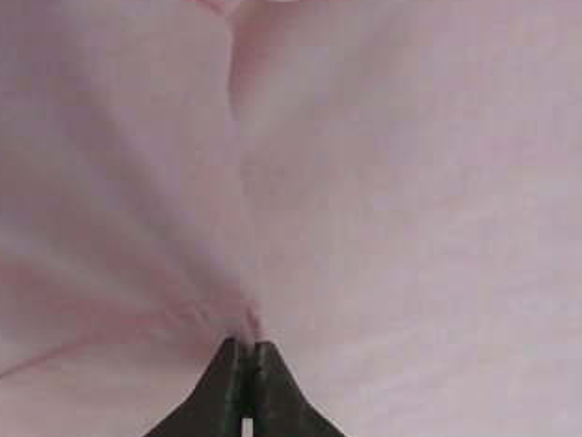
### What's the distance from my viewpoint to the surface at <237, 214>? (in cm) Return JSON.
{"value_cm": 15.5}

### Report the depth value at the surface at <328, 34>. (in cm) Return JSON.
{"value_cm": 13.8}

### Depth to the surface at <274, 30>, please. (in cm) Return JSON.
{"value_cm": 13.5}

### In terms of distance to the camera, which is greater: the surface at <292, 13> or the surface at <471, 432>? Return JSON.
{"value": "surface at <471, 432>"}

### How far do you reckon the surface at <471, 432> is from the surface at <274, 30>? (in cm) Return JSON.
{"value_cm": 15.2}

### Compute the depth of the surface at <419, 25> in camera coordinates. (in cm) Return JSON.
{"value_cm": 14.3}

